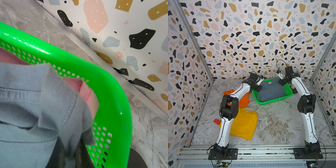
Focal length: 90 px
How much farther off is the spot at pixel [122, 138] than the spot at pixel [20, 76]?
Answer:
0.031 m, approximately.
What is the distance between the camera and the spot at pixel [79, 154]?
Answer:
The spot at pixel [79, 154] sits about 0.065 m away.
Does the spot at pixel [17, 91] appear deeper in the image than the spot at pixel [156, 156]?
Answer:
No.
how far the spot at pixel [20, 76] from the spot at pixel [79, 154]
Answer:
Estimated: 0.087 m.
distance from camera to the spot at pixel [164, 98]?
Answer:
I'd say 0.255 m.
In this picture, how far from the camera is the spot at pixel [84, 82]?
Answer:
0.139 m or so.
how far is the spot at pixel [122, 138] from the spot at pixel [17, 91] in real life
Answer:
They're about 0.129 m apart.
